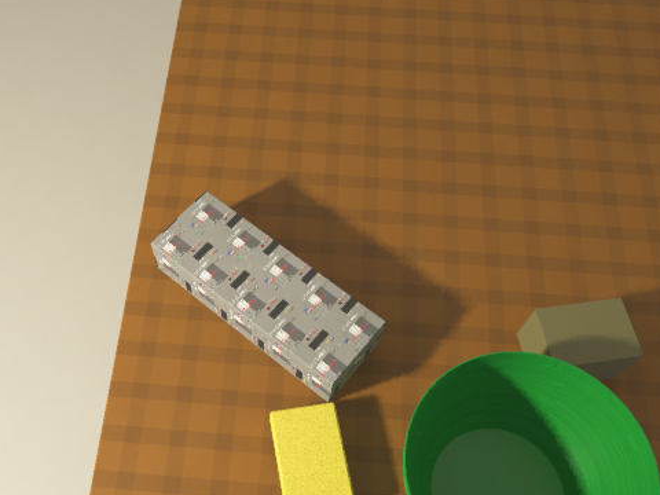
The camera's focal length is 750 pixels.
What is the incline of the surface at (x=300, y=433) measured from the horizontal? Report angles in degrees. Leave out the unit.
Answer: 0
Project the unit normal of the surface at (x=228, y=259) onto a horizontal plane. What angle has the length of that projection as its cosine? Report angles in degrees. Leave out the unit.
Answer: 90
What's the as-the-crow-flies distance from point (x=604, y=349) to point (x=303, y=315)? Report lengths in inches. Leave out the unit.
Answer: 11
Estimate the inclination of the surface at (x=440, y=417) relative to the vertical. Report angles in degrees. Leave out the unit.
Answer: 27
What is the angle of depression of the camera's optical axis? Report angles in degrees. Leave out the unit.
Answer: 60
